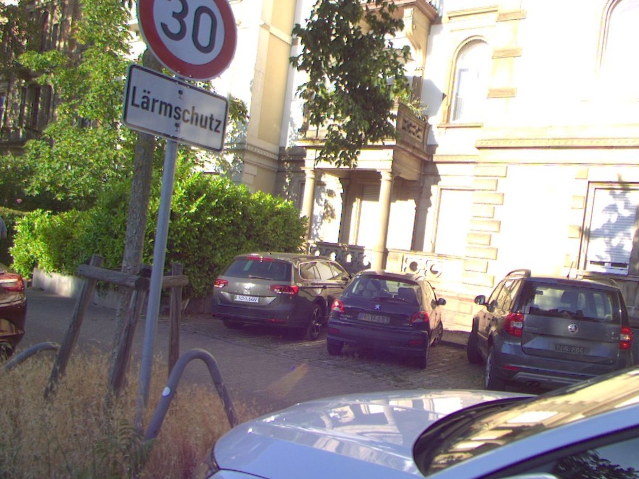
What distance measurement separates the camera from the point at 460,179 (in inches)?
585

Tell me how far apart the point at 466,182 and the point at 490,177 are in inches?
79.8

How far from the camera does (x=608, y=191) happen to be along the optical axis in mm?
11230

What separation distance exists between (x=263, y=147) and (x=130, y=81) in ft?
52.2

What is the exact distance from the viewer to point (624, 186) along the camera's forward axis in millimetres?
10956

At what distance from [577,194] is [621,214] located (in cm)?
100

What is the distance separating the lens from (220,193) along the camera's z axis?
38.3 ft

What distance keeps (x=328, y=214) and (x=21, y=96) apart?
829 inches

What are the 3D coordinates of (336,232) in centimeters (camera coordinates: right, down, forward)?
(58, -23, 1728)

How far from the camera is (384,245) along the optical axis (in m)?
14.3

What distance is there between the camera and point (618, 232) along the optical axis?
1099cm

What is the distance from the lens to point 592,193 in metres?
11.4

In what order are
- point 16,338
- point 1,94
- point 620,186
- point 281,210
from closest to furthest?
point 16,338
point 620,186
point 281,210
point 1,94

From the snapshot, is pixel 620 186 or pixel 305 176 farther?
pixel 305 176

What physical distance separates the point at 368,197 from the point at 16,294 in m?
12.2

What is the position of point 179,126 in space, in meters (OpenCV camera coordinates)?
(-0.76, -0.59, 3.21)

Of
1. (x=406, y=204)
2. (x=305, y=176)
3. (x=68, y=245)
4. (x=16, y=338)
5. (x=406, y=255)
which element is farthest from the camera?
(x=305, y=176)

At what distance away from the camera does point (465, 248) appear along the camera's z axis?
14.7 m

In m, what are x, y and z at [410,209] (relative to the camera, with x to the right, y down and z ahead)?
(2.64, -0.83, 15.66)

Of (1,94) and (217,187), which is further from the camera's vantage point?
(1,94)

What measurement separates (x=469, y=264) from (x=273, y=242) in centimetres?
465

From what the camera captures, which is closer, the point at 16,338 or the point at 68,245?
the point at 16,338

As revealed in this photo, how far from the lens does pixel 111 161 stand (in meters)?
15.6
